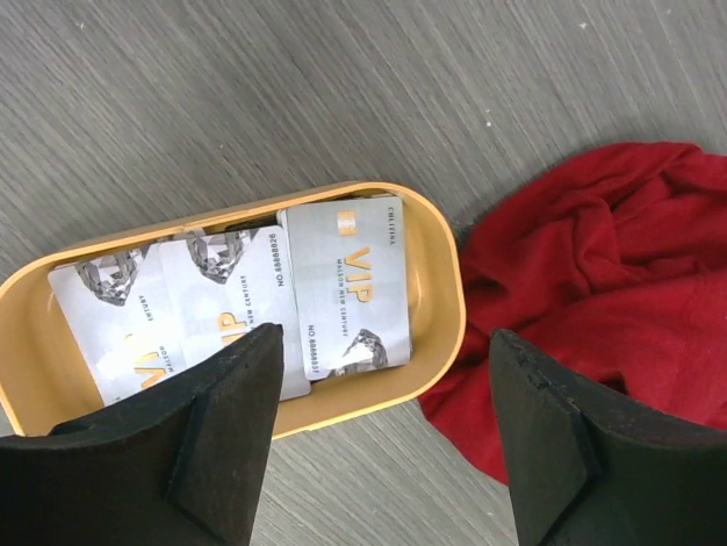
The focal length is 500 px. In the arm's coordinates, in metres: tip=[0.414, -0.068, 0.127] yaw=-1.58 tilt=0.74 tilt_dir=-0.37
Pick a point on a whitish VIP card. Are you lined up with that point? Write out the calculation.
Whitish VIP card: at (343, 232)
Where the gripper would land if lowered straight down: (325, 284)
Error right in the picture ≈ 0.008 m
Error up in the picture ≈ 0.024 m
Picture right, in the arm's axes = (cos(yaw), sin(yaw)) = (cos(-1.58), sin(-1.58)) = (-0.009, -1.000)
Picture up, in the arm's axes = (-sin(yaw), cos(yaw)) = (1.000, -0.009)
Move = error right × picture right + error up × picture up = 0.008 × (-0.009, -1.000) + 0.024 × (1.000, -0.009) = (0.024, -0.008) m
Target = tip + move = (0.414, -0.068) + (0.024, -0.008) = (0.438, -0.076) m
Length of the move = √(0.024² + (-0.008)²) = 0.025 m
Lined up (within 0.02 m)? 0.025 ≥ 0.02, so no
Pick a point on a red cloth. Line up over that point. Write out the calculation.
Red cloth: at (619, 264)
Where the gripper would land if lowered straight down: (325, 284)
Error right in the picture ≈ 0.128 m
Error up in the picture ≈ 0.010 m
Picture right, in the arm's axes = (cos(yaw), sin(yaw)) = (cos(-1.58), sin(-1.58)) = (-0.009, -1.000)
Picture up, in the arm's axes = (-sin(yaw), cos(yaw)) = (1.000, -0.009)
Move = error right × picture right + error up × picture up = 0.128 × (-0.009, -1.000) + 0.010 × (1.000, -0.009) = (0.009, -0.128) m
Target = tip + move = (0.414, -0.068) + (0.009, -0.128) = (0.423, -0.196) m
Length of the move = √(0.009² + (-0.128)²) = 0.128 m
Lined up before the move (within 0.02 m)? 0.128 ≥ 0.02, so no
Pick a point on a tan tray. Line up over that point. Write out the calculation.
Tan tray: at (31, 357)
Where the gripper would land if lowered straight down: (325, 284)
Error right in the picture ≈ -0.125 m
Error up in the picture ≈ -0.025 m
Picture right, in the arm's axes = (cos(yaw), sin(yaw)) = (cos(-1.58), sin(-1.58)) = (-0.009, -1.000)
Picture up, in the arm's axes = (-sin(yaw), cos(yaw)) = (1.000, -0.009)
Move = error right × picture right + error up × picture up = -0.125 × (-0.009, -1.000) + (-0.025) × (1.000, -0.009) = (-0.024, 0.125) m
Target = tip + move = (0.414, -0.068) + (-0.024, 0.125) = (0.390, 0.057) m
Length of the move = √((-0.024)² + 0.125²) = 0.127 m
Lined up before the move (within 0.02 m)? 0.127 ≥ 0.02, so no
